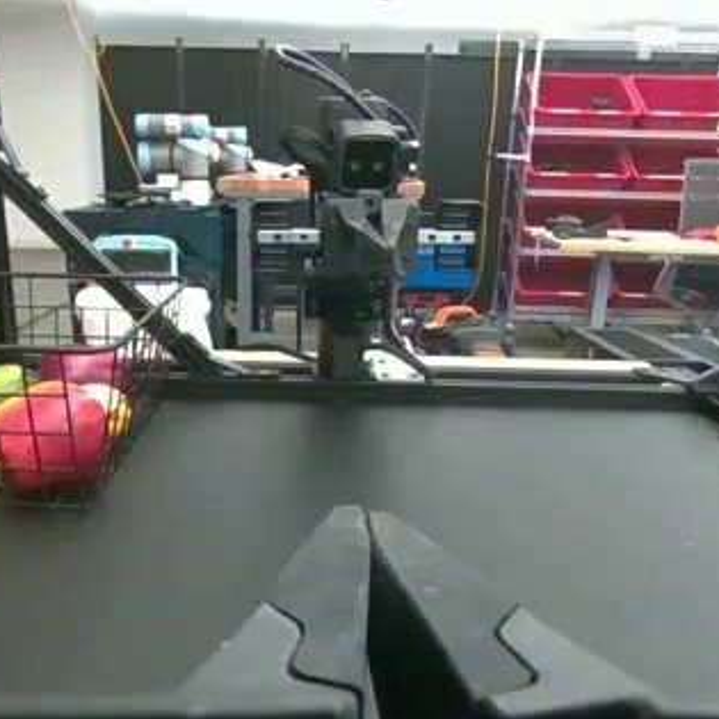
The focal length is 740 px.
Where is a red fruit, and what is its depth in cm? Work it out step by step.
Pixel: (46, 427)
Endpoints: (46, 382), (46, 489)
Size in pixels = 489 − 382 = 107 px
Real size ≈ 7.8 cm
Distance from the camera = focal length × real size ÷ size in pixels = 740 × 7.8 ÷ 107 = 53.9 cm
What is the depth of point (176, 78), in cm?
403.7
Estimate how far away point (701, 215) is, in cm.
349.0
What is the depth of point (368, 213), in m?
0.584
